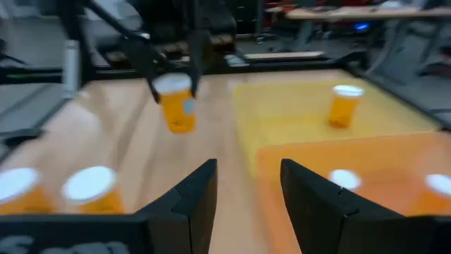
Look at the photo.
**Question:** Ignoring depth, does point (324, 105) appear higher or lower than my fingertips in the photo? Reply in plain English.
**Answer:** Point (324, 105) is higher in the photo.

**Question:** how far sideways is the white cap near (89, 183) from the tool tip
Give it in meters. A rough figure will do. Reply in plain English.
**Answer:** It comes to 0.15 meters to the left.

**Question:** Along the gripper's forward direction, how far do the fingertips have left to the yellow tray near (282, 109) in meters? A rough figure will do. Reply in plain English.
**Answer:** It's 0.34 meters.

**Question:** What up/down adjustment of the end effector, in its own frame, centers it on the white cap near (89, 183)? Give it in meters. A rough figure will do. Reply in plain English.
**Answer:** The gripper's vertical error to the white cap near (89, 183), expressed in its own frame, is 0.07 meters down.

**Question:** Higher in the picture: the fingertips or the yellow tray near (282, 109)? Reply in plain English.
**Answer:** In the picture, the yellow tray near (282, 109) appears higher than the fingertips.

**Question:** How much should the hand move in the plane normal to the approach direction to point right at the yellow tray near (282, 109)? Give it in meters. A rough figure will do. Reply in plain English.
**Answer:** Move 0.10 meters to the right and 0.07 meters down.

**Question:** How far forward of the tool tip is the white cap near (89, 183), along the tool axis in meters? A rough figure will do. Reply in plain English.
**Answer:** Still 0.10 meters.

